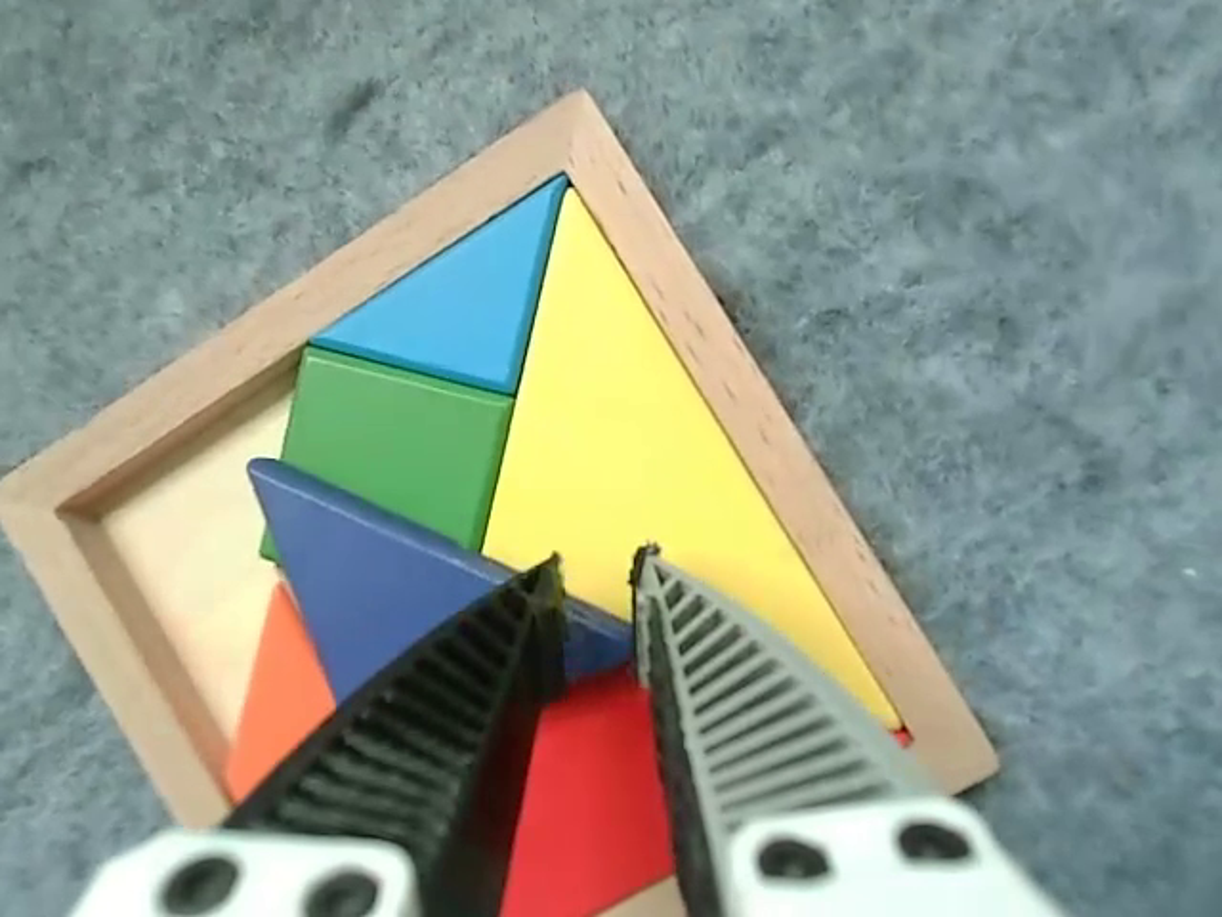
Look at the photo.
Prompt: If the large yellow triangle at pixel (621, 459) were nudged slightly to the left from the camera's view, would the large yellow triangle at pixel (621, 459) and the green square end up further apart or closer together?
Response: Closer together.

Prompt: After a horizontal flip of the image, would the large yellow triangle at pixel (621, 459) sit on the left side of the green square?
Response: Yes.

